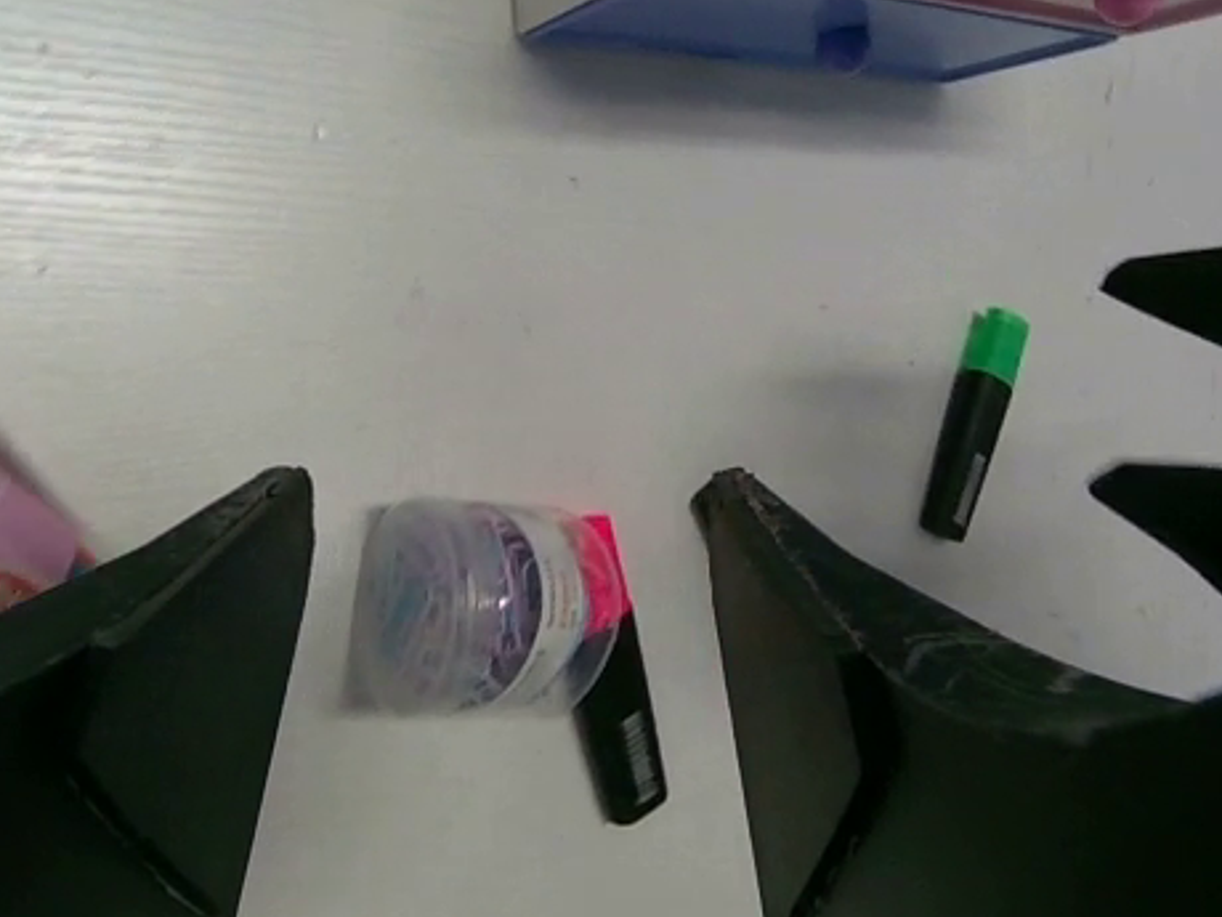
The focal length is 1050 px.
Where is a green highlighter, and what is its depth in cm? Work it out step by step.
Position in the image: (978, 400)
Edge pixels: (940, 537), (1005, 310)
Size in pixels = √((1005 - 940)² + (537 - 310)²) = 236 px
Actual size ≈ 10.6 cm
Distance = focal length · actual size / size in pixels = 1050 · 10.6 / 236 = 47.2 cm
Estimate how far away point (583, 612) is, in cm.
28.8
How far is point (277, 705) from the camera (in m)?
0.132
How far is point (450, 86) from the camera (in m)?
0.322
